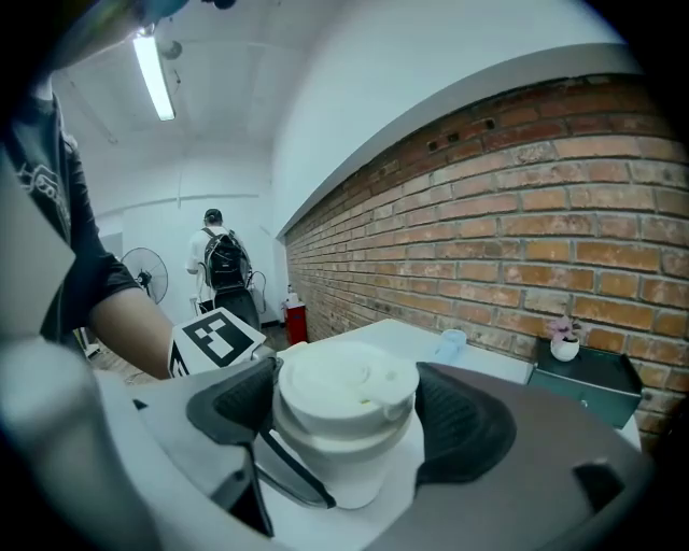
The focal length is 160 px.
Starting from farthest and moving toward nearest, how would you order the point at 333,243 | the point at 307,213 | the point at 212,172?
the point at 212,172, the point at 307,213, the point at 333,243

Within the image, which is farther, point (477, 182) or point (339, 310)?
point (339, 310)

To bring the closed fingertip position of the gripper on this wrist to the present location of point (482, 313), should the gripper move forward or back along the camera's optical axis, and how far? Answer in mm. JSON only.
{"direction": "forward", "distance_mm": 246}

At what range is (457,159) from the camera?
1.137 feet

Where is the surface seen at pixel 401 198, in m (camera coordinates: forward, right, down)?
(0.545, 0.208, -0.301)

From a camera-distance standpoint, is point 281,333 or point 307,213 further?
point 281,333

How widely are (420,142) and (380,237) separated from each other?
15.28 inches

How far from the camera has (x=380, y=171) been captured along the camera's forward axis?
1.975 ft

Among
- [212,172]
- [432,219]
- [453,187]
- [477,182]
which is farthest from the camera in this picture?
[212,172]

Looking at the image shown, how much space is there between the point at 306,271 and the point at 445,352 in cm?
141.0

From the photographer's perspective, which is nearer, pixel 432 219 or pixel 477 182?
pixel 477 182

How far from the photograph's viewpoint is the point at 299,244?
1685 millimetres

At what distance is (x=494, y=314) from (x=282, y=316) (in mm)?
2627

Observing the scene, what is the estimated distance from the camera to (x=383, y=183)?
600mm

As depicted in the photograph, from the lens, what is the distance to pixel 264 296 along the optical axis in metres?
2.32

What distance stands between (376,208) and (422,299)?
42.3cm

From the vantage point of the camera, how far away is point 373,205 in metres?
0.68

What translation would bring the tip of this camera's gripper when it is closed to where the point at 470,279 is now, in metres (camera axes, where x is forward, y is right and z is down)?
(0.271, 0.351, -0.055)

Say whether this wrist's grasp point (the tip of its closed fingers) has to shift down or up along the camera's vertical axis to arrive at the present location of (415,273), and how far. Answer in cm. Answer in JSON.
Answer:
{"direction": "up", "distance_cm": 7.4}

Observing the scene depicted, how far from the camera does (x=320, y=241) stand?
3.971 ft

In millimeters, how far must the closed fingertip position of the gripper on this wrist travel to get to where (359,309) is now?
764

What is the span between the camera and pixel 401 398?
6.1 centimetres

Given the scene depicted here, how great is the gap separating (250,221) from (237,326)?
2510mm

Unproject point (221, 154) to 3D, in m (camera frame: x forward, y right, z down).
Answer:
(1.703, -1.840, -1.872)

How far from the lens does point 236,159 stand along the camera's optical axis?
184.3cm

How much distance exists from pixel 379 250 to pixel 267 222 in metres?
2.18

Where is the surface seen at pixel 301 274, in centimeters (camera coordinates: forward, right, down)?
(172.6, -46.5, -5.3)
